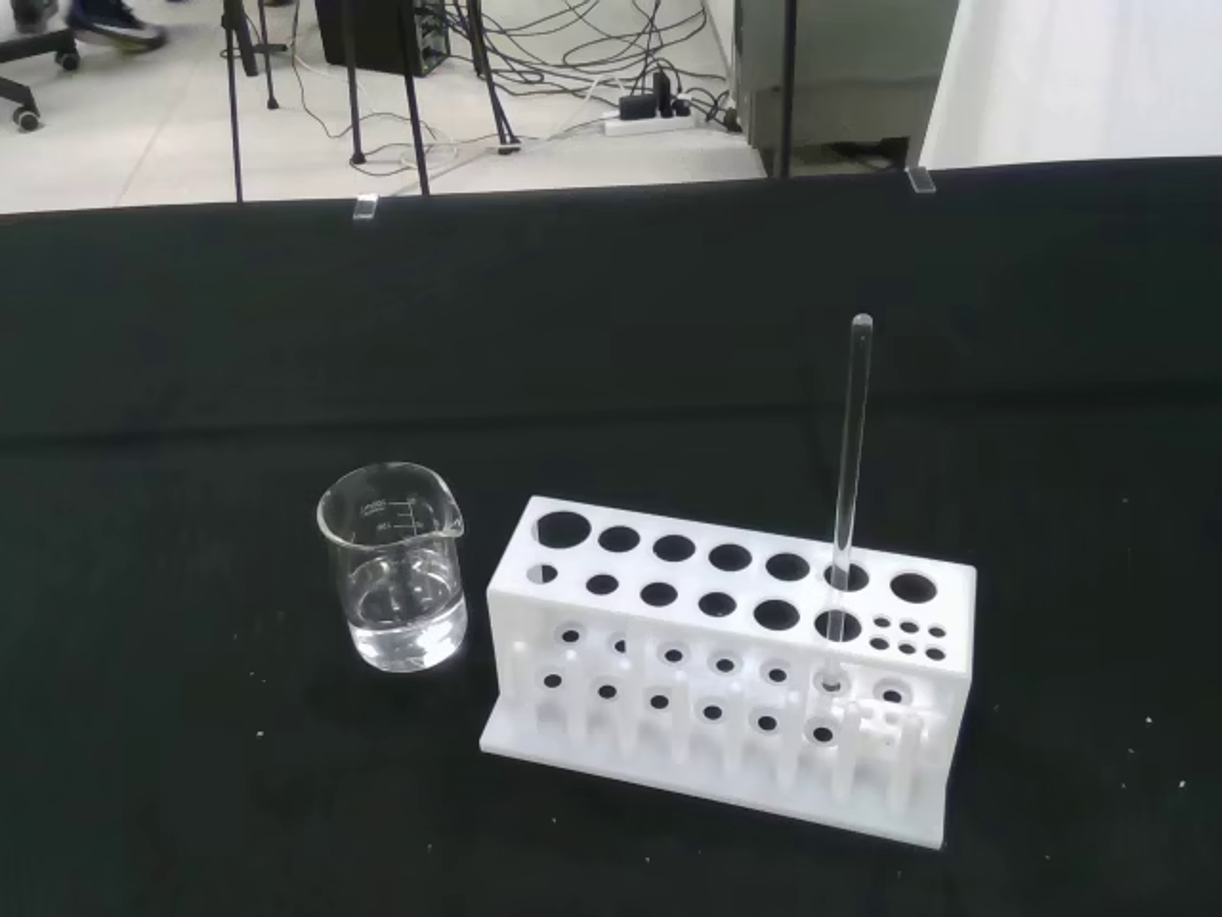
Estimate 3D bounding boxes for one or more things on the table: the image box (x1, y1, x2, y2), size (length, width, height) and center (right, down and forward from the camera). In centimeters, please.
1. white test tube rack: [481, 497, 976, 848]; [22.4, 9.7, 9.1]; [5.6, 10.3, 57.8] cm
2. glass beaker: [317, 462, 468, 672]; [6.8, 6.7, 10.0]; [-11.3, 6.0, 62.8] cm

